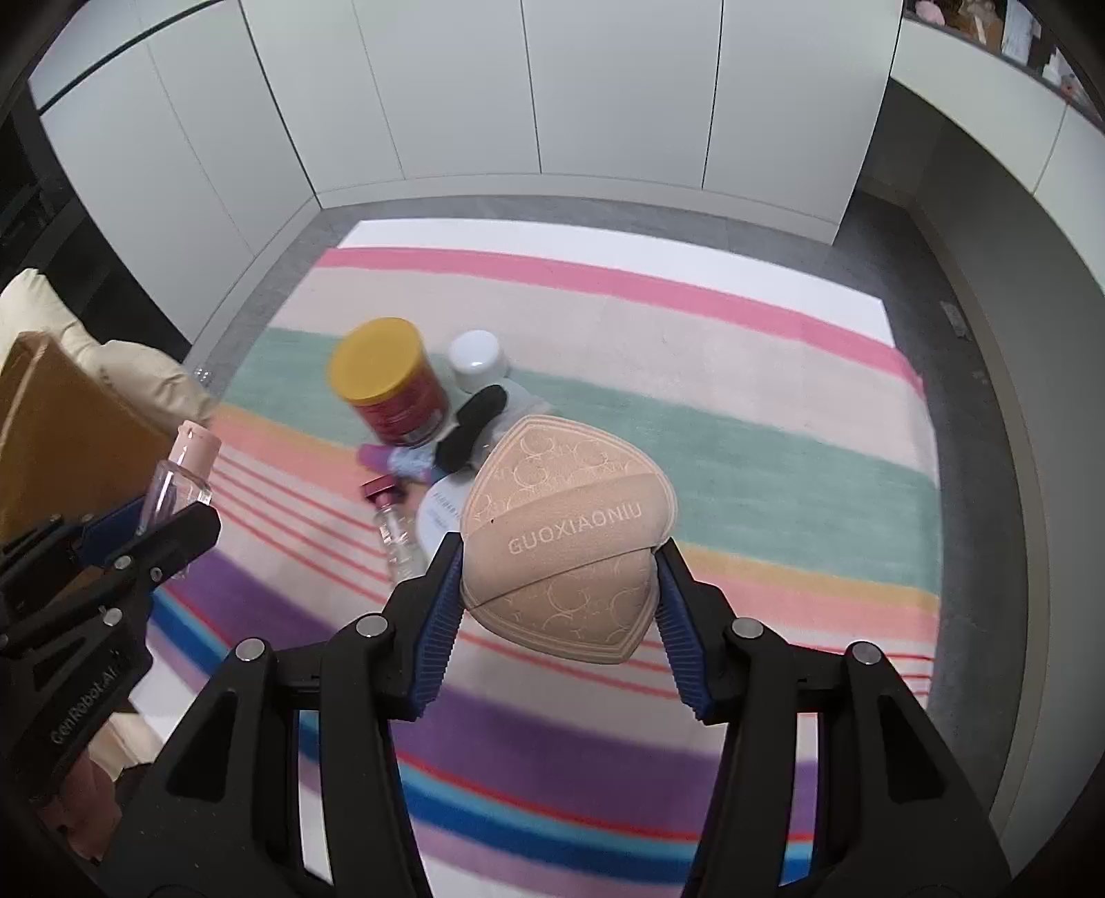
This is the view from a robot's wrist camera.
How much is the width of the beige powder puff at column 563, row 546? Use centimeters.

5.2 centimeters

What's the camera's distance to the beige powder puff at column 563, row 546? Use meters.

0.103 meters

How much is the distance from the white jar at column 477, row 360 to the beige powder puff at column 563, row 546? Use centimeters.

17.0 centimeters

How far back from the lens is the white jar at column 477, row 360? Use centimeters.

24.9 centimeters

